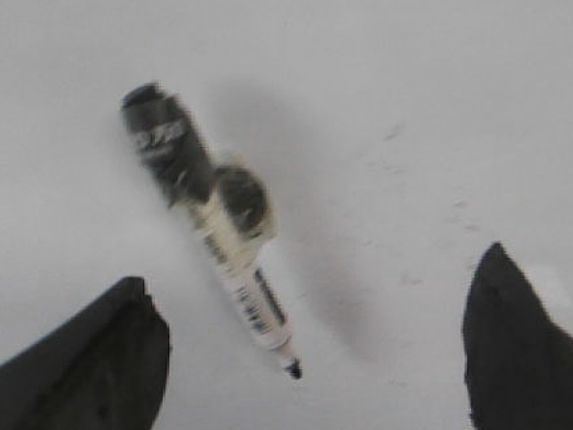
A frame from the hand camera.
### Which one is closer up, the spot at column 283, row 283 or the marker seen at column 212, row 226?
the marker seen at column 212, row 226

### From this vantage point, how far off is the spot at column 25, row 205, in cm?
28.3 cm

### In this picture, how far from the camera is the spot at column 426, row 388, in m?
0.307 m

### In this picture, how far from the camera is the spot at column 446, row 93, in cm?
23.1 cm

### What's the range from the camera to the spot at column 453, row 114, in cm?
23.5 cm

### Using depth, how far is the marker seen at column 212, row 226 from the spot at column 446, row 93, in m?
0.099 m

